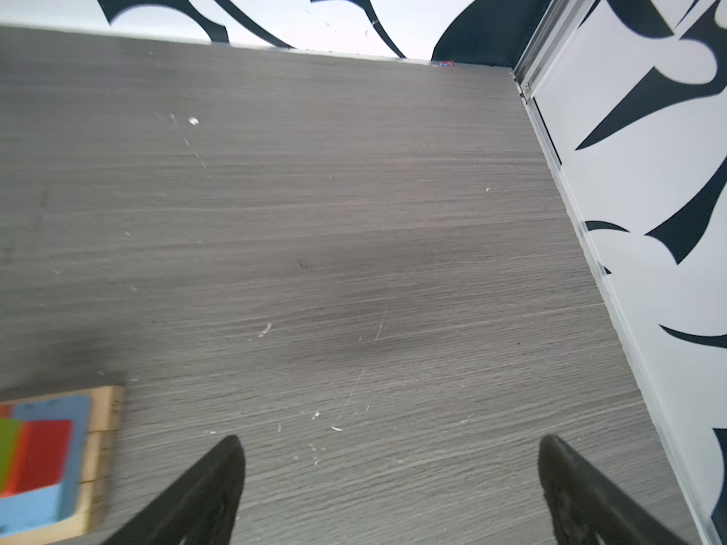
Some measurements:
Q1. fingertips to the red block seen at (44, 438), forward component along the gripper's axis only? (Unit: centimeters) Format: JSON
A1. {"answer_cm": 5.2}

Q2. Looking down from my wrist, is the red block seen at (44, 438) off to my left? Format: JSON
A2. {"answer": true}

